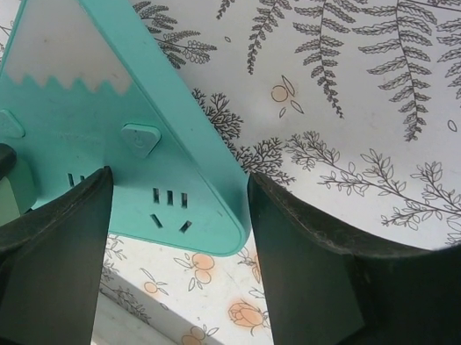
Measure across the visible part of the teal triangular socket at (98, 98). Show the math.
Physical span ≈ 9.9 cm
Edge pixels: (2, 66), (222, 140)
Apparent span = √((222 - 2)² + (140 - 66)²) = 232 px
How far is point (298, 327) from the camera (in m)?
0.09
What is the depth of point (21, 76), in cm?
14.4
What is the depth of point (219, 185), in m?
0.14
